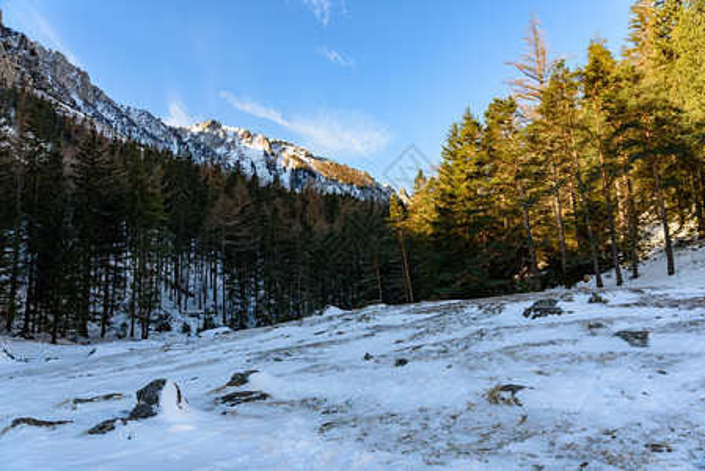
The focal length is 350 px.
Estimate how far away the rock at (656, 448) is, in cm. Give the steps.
Opposite edges: (645, 448), (671, 448)
Real size ≈ 26.2 cm
Size in pixels = 671 - 645 = 26 px
Distance from the camera = focal length · real size / size in pixels = 350 · 26.2 / 26 = 352.7 cm
